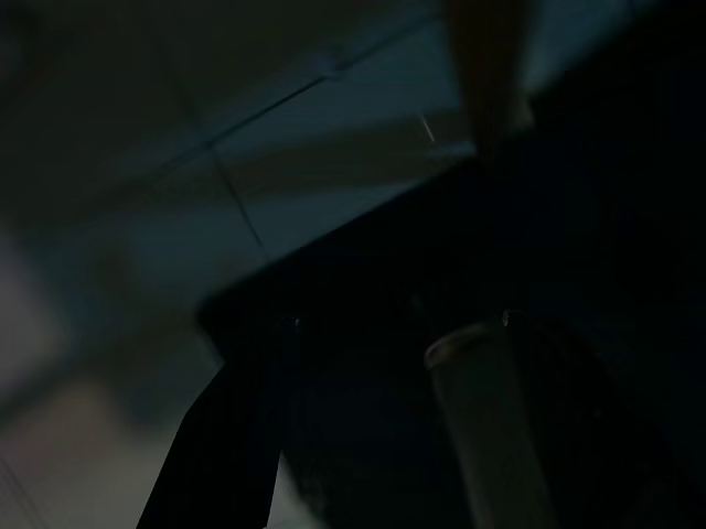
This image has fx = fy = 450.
The point at 254,127 is at a depth of 404 mm.
The camera depth at the point at 222,114 is 406 mm.
Taking depth into account, the point at 254,127 and the point at 211,135 are 42 mm apart.
The camera is separated from the point at 396,40 by 371 mm.
The camera sees the point at 230,203 at a depth of 419 mm.
distance from the point at 230,203 to the point at 222,114 is roughly 81 mm
The point at 211,135 has a depth from the camera of 411 mm.
Measured from the camera, the point at 274,104 is 397 mm away.
